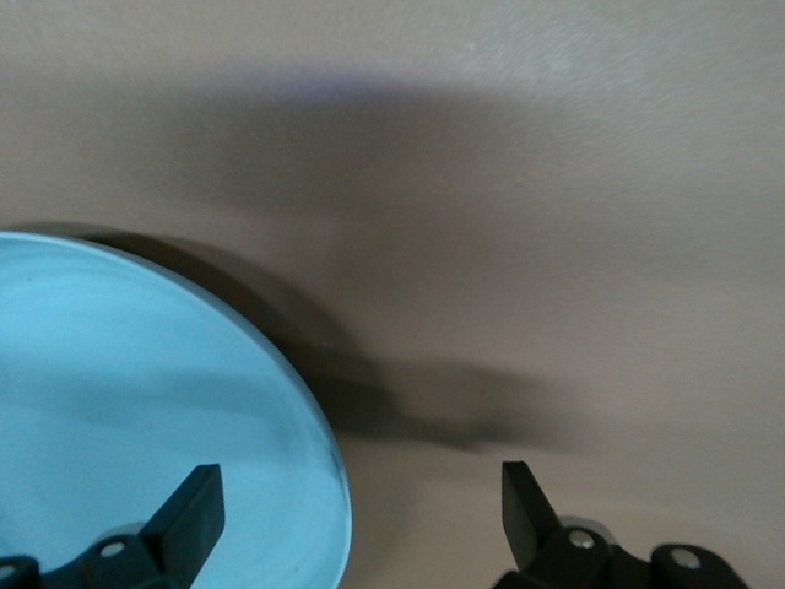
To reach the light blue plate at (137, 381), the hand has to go left.
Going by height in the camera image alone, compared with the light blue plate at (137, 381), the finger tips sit lower.
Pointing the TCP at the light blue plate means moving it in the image up.
